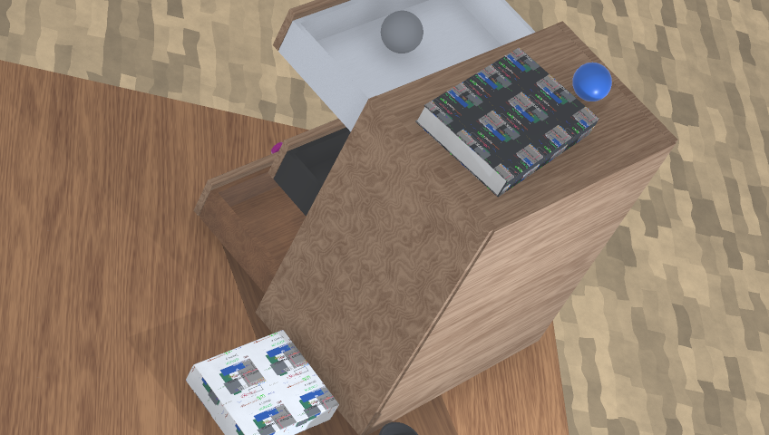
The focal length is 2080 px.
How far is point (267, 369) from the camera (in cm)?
305.7
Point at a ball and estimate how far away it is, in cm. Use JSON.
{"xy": [402, 32], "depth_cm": 302.5}
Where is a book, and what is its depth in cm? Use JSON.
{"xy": [507, 120], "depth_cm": 286.7}
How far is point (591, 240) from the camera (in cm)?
311.9
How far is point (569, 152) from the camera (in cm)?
292.5
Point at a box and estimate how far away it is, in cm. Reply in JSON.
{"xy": [262, 389], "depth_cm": 302.8}
